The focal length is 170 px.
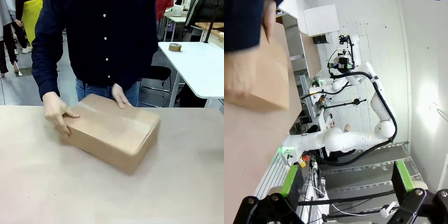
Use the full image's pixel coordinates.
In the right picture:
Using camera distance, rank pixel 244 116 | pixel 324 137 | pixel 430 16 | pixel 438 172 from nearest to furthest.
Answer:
pixel 244 116 < pixel 324 137 < pixel 430 16 < pixel 438 172

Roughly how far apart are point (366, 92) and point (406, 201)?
348.1cm

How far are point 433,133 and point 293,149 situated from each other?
2.613 metres

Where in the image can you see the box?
(270, 70)

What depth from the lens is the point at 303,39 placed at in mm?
1918

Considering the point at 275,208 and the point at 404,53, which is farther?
the point at 404,53

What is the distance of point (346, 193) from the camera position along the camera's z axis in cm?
325.1

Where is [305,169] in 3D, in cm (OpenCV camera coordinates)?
(-24.0, 44.6, 124.6)

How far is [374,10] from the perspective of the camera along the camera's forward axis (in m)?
2.890

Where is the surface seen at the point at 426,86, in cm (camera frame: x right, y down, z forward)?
(159.7, -46.0, 267.0)

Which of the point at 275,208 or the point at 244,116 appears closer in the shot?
the point at 275,208

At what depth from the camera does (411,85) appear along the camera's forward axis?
339.4cm

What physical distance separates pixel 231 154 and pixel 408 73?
358.6 centimetres

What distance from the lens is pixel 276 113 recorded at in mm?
745

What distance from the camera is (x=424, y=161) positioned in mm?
3150

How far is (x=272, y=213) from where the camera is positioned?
0.085 metres

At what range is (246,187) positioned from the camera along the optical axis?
16.78 inches

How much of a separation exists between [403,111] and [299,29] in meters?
2.873
